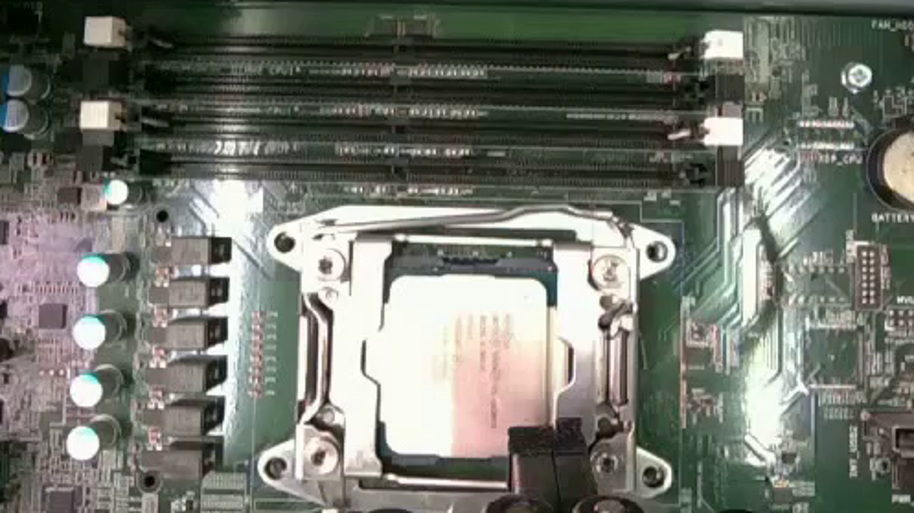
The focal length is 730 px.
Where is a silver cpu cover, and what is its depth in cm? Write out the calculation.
Location: (458, 328)
Edges: (299, 360), (636, 363)
Size in the image = sqrt((636 - 299)**2 + (363 - 360)**2) = 337 px
Actual size ~ 8.2 cm
Distance = focal length * actual size / size in the image = 730 * 8.2 / 337 = 17.8 cm
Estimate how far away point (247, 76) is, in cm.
18.8
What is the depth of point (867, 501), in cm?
18.2
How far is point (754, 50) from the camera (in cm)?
18.6
